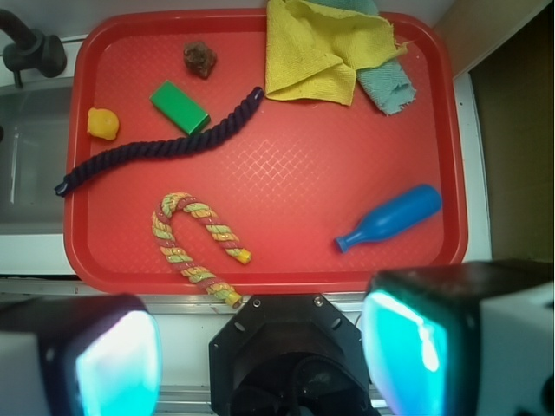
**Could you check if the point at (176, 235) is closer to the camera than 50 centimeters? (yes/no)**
Yes

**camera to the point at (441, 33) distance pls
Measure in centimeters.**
31.3

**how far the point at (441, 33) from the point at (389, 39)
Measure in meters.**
0.069

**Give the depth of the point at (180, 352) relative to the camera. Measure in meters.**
0.304

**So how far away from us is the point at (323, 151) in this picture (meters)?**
0.315

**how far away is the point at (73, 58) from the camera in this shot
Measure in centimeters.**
32.4

